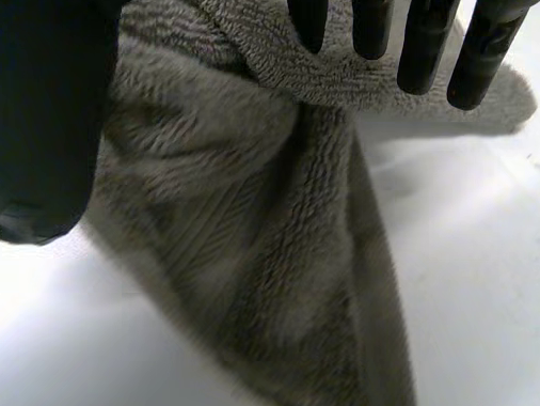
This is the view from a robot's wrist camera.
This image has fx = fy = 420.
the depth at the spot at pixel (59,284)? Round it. 16 cm
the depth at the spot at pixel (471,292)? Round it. 18 cm
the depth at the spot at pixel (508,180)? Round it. 23 cm
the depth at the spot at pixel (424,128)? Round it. 23 cm
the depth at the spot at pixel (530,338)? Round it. 18 cm
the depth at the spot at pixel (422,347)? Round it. 17 cm
